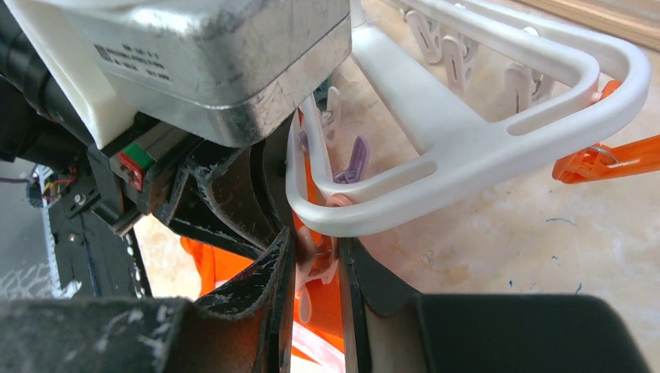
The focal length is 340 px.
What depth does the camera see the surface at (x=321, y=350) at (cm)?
27.7 cm.

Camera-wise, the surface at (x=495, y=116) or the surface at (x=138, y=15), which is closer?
The surface at (x=138, y=15).

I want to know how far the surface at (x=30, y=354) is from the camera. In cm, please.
3.0 cm.

